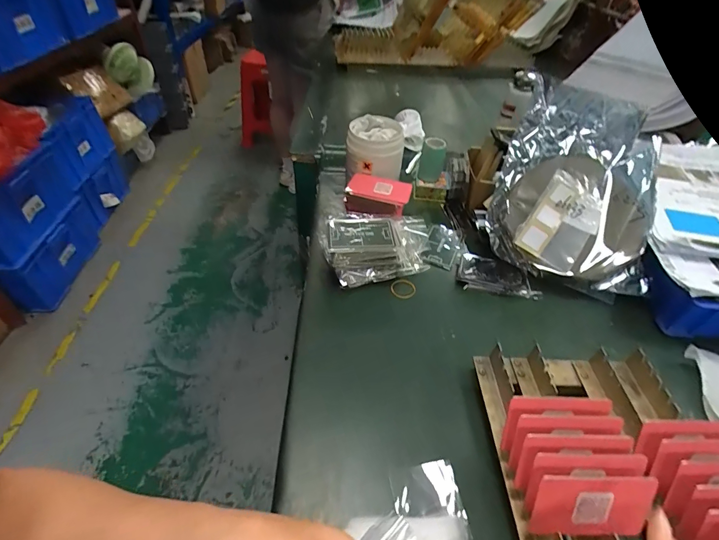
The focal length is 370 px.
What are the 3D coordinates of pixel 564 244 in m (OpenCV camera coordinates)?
(0.269, -0.033, 0.485)

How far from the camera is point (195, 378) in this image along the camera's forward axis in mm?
1189

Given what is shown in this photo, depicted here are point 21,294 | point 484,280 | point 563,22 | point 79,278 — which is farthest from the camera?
point 79,278

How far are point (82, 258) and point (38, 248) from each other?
0.178 m

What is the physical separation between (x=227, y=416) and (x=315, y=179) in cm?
83.7

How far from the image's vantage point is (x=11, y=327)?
1.222m

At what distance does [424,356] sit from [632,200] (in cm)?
33.7

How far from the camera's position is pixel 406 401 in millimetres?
401

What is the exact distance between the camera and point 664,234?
0.481 meters

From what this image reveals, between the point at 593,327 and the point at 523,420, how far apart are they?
0.242 m

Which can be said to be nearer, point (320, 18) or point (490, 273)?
point (490, 273)

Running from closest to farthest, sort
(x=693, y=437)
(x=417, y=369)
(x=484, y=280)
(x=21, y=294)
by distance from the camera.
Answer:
(x=693, y=437)
(x=417, y=369)
(x=484, y=280)
(x=21, y=294)

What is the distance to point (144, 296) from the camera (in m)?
1.424

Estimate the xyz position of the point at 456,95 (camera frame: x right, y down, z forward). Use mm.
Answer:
(270, -483, 1027)

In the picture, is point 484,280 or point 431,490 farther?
point 484,280

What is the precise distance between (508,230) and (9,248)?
1469 millimetres

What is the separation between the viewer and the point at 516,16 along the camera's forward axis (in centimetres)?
92.4

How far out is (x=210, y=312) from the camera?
137.6cm

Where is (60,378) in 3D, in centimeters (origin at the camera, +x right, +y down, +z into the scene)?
(-94.4, 34.2, 117.0)

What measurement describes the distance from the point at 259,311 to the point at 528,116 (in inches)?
43.48

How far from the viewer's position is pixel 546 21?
1177 millimetres

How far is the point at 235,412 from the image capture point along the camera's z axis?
3.808 ft

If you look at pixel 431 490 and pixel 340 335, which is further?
pixel 340 335
